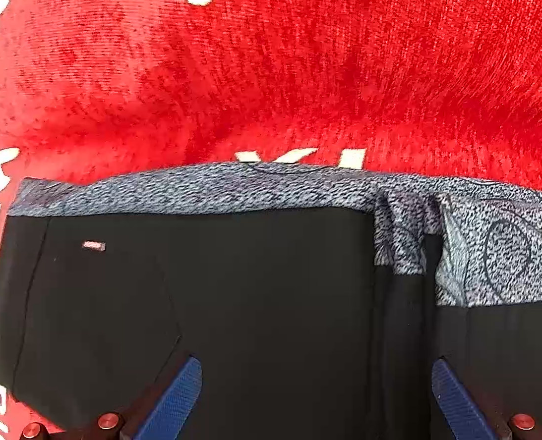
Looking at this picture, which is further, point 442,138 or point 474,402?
point 442,138

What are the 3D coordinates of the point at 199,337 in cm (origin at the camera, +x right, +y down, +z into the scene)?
(-4.7, 7.2, 17.9)

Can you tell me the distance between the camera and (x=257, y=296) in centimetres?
18.0

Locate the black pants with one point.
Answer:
(273,330)

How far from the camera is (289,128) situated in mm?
263

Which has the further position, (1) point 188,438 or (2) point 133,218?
(2) point 133,218

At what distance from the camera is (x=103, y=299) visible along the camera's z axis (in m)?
0.21

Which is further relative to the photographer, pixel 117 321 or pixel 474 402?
pixel 117 321

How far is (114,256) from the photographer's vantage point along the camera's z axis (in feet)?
0.72

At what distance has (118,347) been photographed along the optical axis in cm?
18.8

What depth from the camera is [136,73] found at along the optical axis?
0.23 m

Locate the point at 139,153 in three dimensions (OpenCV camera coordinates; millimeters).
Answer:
(-135, -71, 289)

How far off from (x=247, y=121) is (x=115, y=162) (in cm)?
14.5

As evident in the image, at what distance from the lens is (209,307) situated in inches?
7.29

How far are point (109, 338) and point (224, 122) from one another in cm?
20.5

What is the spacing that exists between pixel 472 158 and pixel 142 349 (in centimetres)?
29.4

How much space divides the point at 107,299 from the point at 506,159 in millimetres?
347

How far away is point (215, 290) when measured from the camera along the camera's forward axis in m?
0.19

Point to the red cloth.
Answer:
[313,82]
